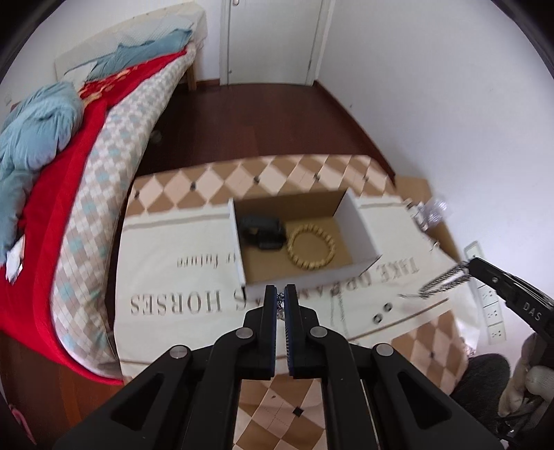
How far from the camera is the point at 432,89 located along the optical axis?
24.35 inches

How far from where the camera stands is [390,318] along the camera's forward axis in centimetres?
28.3

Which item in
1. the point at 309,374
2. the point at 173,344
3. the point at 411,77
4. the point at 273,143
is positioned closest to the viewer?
the point at 309,374

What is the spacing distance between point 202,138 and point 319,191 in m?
1.138

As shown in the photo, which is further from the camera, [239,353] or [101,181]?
[101,181]

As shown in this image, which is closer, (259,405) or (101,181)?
(259,405)

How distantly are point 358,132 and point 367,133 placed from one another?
10.0 cm

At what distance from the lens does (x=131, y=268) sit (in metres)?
0.278

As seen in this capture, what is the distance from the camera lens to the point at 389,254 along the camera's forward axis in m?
0.344

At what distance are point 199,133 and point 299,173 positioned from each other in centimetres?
108.2

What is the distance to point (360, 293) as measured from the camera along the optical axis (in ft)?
0.994

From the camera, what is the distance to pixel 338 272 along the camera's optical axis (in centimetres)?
26.1

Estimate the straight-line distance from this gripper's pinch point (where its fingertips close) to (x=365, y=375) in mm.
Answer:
81

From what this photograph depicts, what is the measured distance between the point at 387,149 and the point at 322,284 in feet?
3.779

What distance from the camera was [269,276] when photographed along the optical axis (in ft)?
0.990

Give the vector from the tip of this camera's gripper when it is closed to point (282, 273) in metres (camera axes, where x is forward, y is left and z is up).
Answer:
(0.176, -0.006, -0.021)

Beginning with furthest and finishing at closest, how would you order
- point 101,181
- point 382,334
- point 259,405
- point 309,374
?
point 101,181 → point 382,334 → point 259,405 → point 309,374

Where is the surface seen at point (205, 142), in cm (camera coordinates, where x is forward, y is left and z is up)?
(113.7, 44.0, 55.7)

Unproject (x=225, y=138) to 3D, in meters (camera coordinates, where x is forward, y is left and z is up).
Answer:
(1.170, 0.325, 0.584)

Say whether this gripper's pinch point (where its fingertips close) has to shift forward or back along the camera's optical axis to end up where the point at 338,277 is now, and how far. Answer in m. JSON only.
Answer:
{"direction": "forward", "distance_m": 0.151}

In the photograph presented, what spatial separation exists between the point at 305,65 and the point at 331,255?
2.163 metres

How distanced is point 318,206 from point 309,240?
5.7cm

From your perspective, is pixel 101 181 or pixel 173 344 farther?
pixel 101 181

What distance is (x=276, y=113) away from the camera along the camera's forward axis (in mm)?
1393

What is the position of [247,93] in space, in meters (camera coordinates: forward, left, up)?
(1.559, 0.272, 1.238)

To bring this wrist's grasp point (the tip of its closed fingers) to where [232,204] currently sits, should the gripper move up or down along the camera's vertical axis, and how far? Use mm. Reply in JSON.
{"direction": "up", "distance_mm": 75}

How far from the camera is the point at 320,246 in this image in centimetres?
33.5
